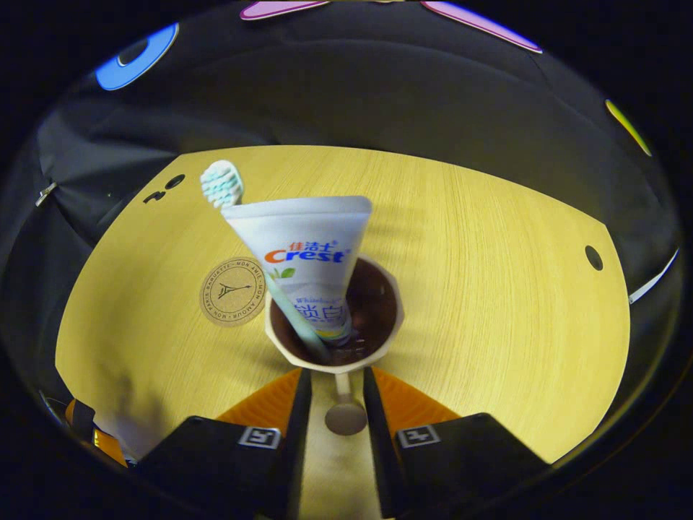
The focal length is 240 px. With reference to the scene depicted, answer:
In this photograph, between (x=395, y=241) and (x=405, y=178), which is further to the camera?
(x=405, y=178)

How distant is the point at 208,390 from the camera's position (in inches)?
6.30

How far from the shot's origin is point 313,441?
5.31 inches

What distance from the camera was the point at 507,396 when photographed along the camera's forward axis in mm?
141

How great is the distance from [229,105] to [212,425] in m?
0.48

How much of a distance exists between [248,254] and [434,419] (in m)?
0.25

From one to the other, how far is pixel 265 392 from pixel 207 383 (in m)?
0.12

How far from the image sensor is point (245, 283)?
22.7cm

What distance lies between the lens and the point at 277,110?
0.30 meters

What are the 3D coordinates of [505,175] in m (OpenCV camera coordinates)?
(0.276, -0.167, 0.305)

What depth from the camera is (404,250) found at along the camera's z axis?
0.795ft

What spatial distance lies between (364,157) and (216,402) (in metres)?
0.43

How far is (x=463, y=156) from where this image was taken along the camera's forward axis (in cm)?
30.8

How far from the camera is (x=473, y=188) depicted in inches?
11.87

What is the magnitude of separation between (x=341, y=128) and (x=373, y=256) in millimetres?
258

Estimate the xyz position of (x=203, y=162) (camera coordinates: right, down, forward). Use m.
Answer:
(-0.318, -0.255, 0.407)

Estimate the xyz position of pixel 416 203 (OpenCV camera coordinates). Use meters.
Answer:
(0.092, -0.084, 0.284)

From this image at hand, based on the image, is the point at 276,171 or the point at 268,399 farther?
the point at 276,171

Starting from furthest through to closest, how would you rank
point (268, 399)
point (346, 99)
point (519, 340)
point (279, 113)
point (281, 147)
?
point (281, 147) → point (279, 113) → point (346, 99) → point (519, 340) → point (268, 399)

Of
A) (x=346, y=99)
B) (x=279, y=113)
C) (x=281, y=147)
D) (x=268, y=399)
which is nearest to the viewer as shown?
(x=268, y=399)

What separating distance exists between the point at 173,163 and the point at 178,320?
0.52m

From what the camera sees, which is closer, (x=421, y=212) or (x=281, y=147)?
(x=421, y=212)

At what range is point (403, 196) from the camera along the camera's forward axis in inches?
11.46
